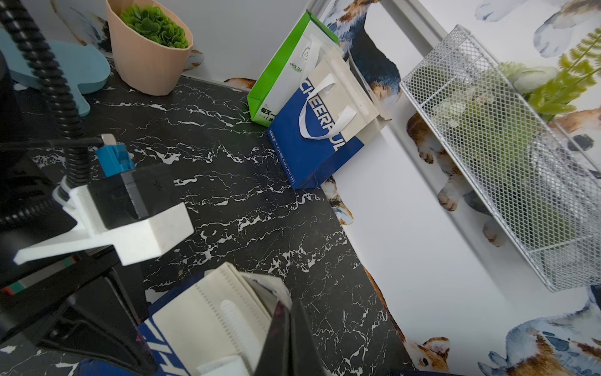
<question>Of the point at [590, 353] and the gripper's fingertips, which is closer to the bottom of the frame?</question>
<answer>the point at [590, 353]</answer>
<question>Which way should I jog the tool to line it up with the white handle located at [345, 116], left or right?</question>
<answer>right</answer>
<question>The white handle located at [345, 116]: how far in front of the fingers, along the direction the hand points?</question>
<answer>40.4 cm</answer>
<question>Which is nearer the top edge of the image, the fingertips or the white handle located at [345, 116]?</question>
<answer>the white handle located at [345, 116]</answer>
